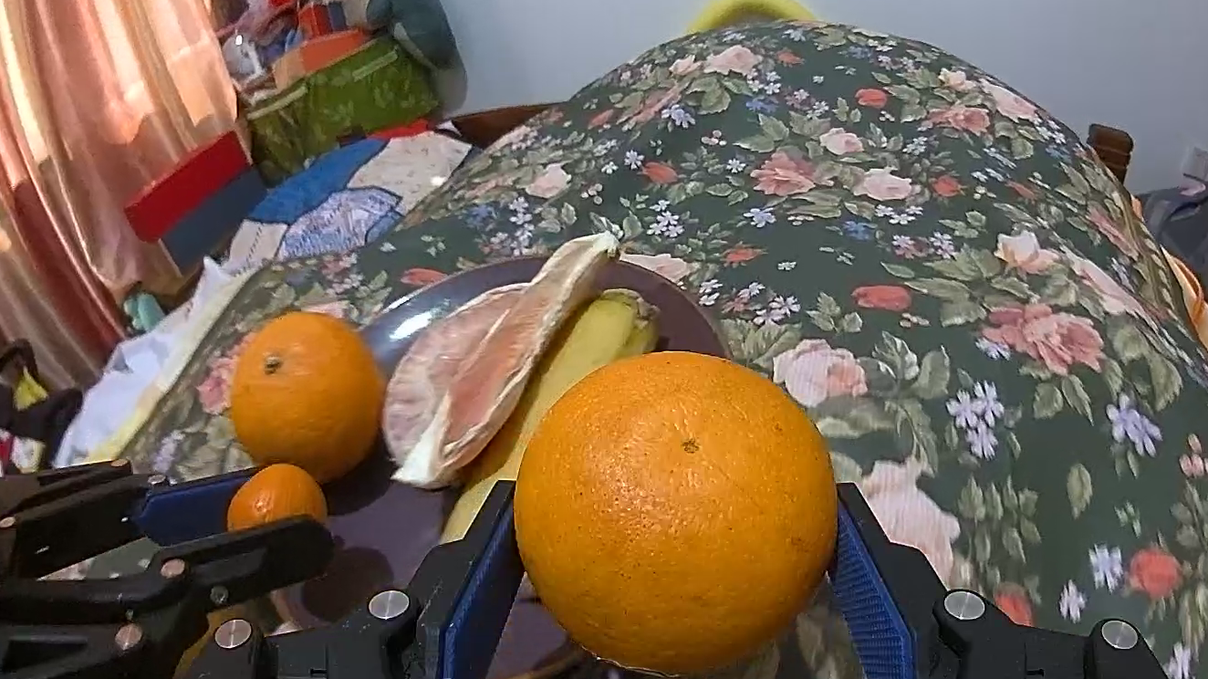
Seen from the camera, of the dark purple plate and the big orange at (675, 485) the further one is the dark purple plate.
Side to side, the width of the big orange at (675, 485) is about 58 mm.
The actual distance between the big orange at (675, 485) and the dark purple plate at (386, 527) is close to 146 mm.
